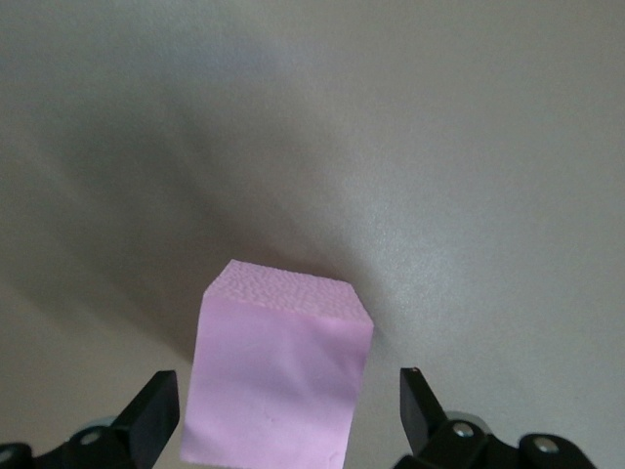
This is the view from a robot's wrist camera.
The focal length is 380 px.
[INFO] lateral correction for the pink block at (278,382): 0.2 cm left
